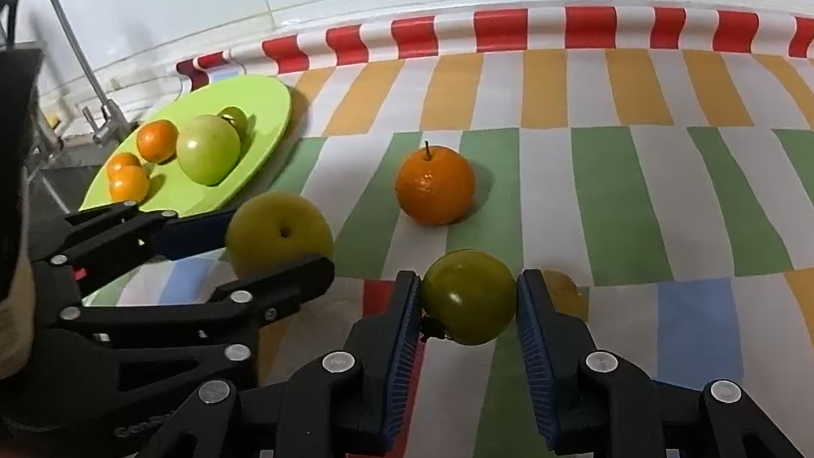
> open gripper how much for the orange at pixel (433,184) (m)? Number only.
0.039
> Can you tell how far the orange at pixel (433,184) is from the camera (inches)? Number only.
7.9
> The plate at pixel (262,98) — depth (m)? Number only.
0.322
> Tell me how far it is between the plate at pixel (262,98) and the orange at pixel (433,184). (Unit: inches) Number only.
8.2
